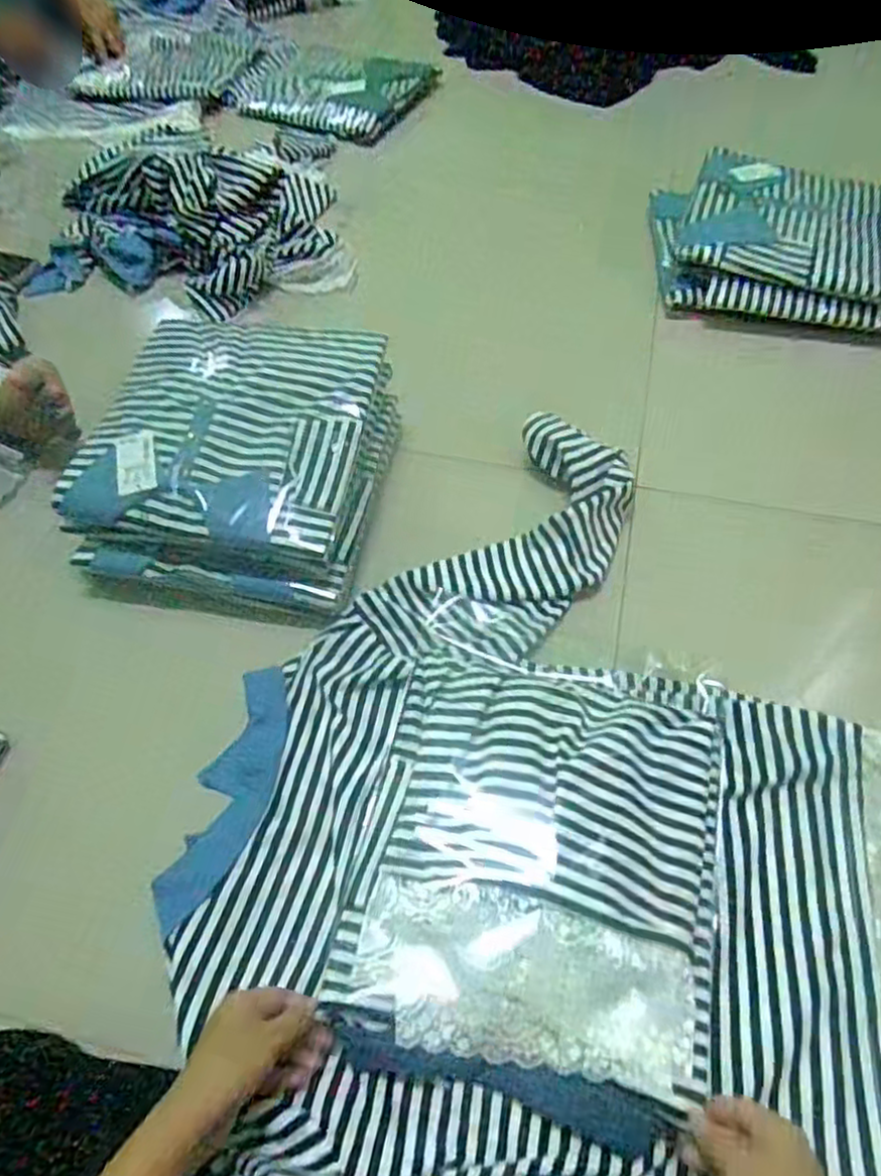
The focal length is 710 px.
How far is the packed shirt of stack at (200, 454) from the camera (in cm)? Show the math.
Edges: (57, 513), (385, 338)
Physical span: about 37.1 cm
Span in the image = sqrt((385 - 57)^2 + (513 - 338)^2) = 372 px
Depth = focal length * physical span / span in the image = 710 * 37.1 / 372 = 70.8 cm
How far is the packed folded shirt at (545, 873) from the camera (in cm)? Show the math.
Edges: (608, 674), (498, 1091)
Physical span: about 33.1 cm
Span in the image = sqrt((608 - 498)^2 + (1091 - 674)^2) = 431 px
Depth = focal length * physical span / span in the image = 710 * 33.1 / 431 = 54.5 cm
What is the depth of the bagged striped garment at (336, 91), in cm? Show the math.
Edges: (236, 85), (415, 107)
Physical span: about 32.6 cm
Span in the image = sqrt((415 - 236)^2 + (107 - 85)^2) = 180 px
Depth = focal length * physical span / span in the image = 710 * 32.6 / 180 = 128.6 cm
